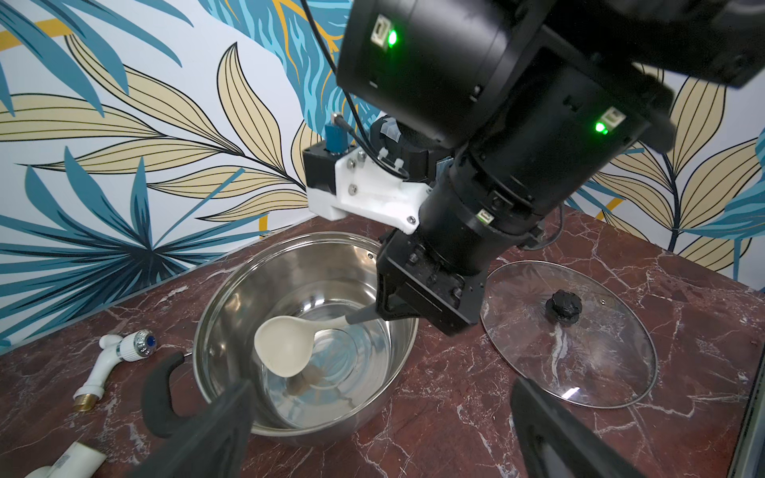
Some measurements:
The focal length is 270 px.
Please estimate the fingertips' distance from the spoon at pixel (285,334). ~0.302 meters
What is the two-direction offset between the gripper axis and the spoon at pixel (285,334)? 0.129 meters left; 0.182 meters down
